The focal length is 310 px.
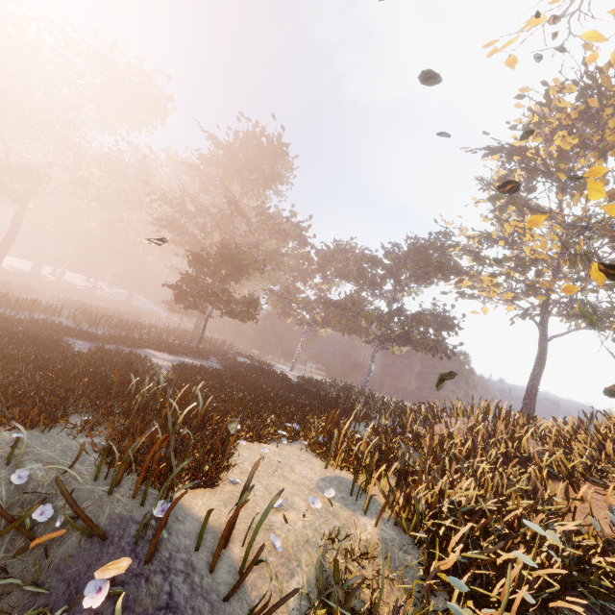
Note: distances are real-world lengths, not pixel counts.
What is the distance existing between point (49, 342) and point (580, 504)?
19081 millimetres

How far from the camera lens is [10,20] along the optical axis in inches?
1407

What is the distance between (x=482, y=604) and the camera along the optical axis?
189 inches

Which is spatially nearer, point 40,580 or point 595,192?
point 40,580

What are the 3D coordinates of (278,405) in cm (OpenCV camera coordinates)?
(-120, 400, 1261)

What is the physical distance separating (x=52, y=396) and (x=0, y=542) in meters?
3.43

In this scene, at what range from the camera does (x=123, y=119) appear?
47.2 m

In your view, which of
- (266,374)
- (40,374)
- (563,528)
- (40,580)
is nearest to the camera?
(40,580)

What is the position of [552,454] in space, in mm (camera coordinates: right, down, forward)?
(8127, 4870, 10219)

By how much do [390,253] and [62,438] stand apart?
31.9 m

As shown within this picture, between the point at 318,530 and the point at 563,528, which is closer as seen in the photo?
the point at 318,530

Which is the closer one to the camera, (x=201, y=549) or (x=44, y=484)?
(x=201, y=549)

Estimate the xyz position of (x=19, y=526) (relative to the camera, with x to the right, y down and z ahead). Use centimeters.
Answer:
(-363, 276, 388)

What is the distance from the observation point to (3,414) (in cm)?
528

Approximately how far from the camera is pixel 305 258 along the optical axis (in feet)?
144

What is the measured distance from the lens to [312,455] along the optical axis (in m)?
8.54

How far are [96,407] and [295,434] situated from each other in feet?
17.9

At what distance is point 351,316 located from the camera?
35.2 metres

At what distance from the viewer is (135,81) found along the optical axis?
4812 centimetres

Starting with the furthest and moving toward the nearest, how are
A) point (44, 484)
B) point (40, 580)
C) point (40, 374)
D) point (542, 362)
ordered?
point (542, 362)
point (40, 374)
point (44, 484)
point (40, 580)

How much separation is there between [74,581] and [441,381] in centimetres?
468

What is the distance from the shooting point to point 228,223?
117 ft

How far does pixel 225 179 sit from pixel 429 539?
39.2 metres
